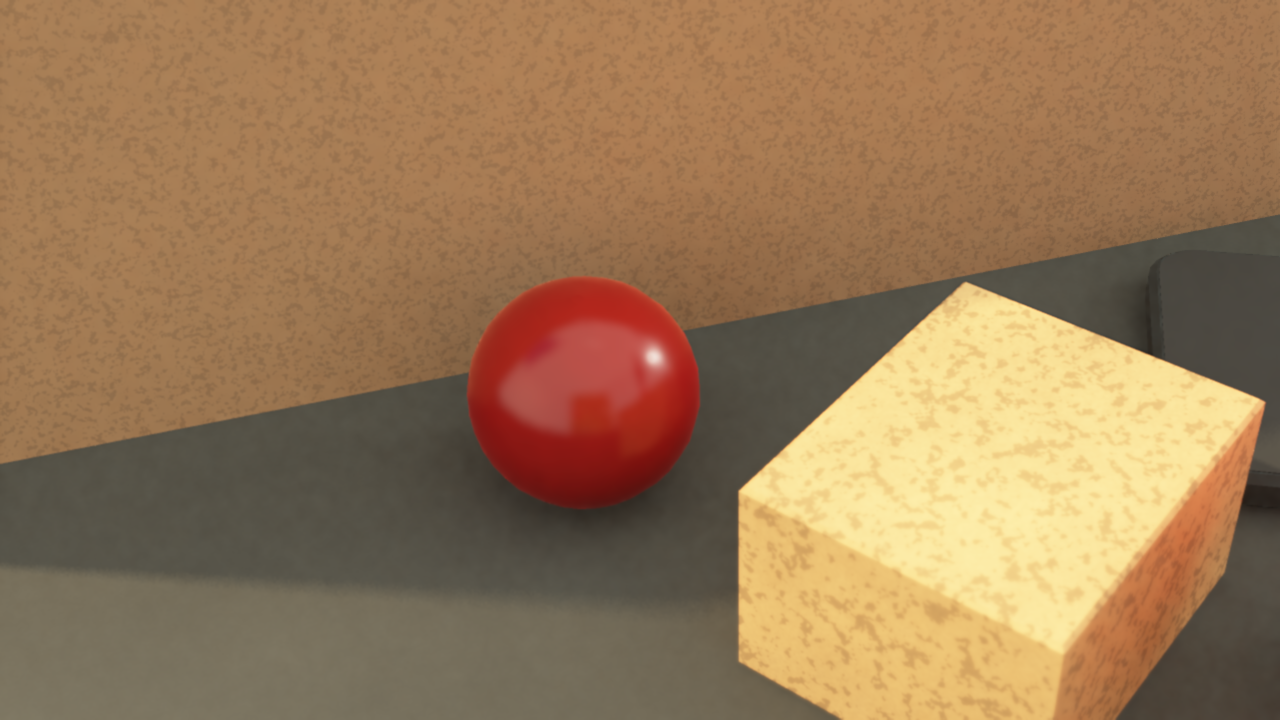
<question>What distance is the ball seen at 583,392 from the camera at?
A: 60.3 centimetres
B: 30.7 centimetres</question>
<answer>B</answer>
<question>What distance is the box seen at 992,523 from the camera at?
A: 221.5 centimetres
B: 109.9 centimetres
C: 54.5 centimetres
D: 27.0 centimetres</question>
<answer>D</answer>
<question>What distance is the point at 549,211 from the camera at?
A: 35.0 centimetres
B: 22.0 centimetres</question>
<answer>A</answer>
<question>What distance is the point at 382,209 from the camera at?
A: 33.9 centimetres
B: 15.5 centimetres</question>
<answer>A</answer>
